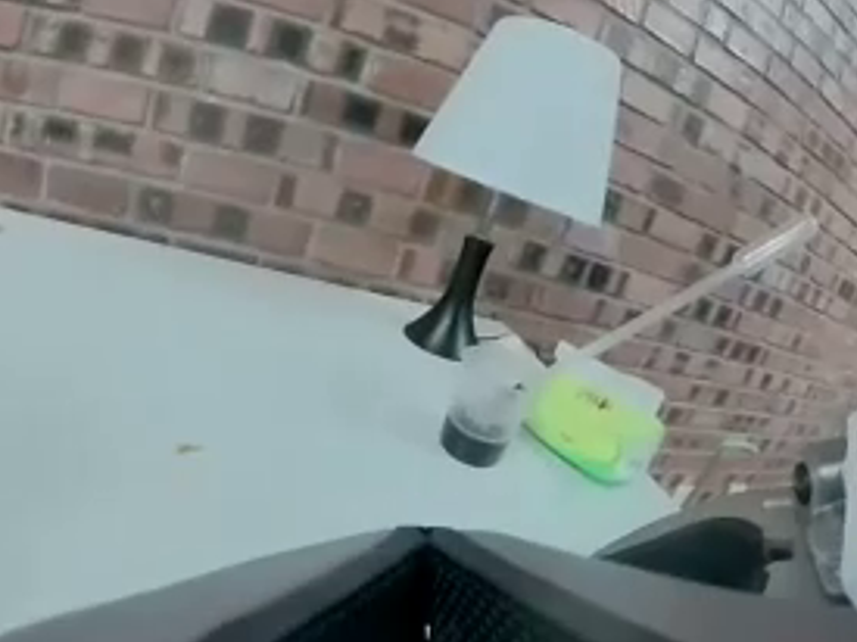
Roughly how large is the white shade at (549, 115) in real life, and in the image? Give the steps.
True size ≈ 16.0 cm
Endpoints: (458, 80), (612, 140)
Size in the image = √((612 - 458)² + (140 - 80)²) = 165 px
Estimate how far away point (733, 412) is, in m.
1.039
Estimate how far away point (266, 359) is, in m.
0.391
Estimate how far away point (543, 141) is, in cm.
40.6
